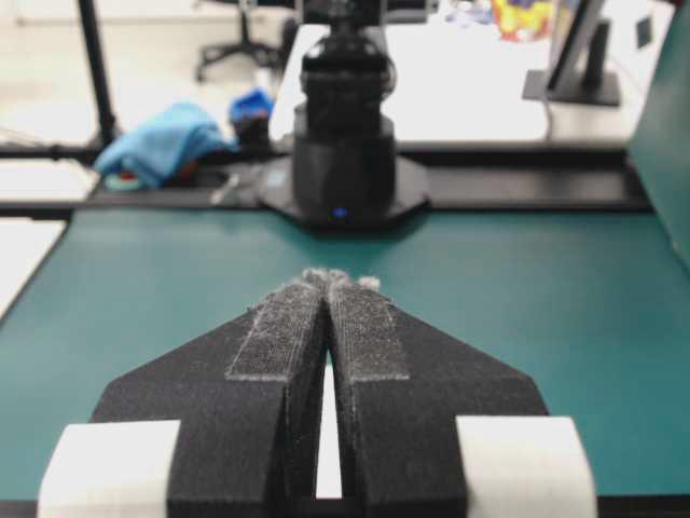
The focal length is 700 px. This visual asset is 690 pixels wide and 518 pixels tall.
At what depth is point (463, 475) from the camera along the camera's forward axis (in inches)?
3.23

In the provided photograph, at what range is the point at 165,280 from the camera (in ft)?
2.308

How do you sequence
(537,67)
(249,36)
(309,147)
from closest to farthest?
(309,147) < (537,67) < (249,36)

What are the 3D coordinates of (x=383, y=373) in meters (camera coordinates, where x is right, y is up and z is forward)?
(0.006, -0.015, 0.101)

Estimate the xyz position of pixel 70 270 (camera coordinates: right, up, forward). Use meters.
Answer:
(-0.276, -0.001, 0.715)

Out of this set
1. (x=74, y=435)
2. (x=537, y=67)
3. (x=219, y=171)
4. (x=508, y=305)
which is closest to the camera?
(x=74, y=435)

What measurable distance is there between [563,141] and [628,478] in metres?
0.969

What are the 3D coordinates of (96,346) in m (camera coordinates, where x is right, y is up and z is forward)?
(-0.212, -0.068, 0.607)

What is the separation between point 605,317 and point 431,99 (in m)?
0.599

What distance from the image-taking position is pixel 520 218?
2.730 ft

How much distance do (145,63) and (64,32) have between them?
1.109 m

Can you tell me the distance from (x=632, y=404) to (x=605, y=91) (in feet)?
2.732

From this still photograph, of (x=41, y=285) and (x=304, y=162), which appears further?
(x=304, y=162)

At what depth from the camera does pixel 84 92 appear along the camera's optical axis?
139.03 inches

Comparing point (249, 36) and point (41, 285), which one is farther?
point (249, 36)

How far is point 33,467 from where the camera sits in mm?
485

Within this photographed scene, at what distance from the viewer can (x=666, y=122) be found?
0.805 metres

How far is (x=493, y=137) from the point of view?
101.0 cm

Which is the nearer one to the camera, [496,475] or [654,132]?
[496,475]

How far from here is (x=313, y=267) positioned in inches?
28.81

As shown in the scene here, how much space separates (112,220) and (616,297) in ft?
1.818

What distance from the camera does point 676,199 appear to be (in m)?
0.769

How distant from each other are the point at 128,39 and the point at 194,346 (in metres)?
4.656
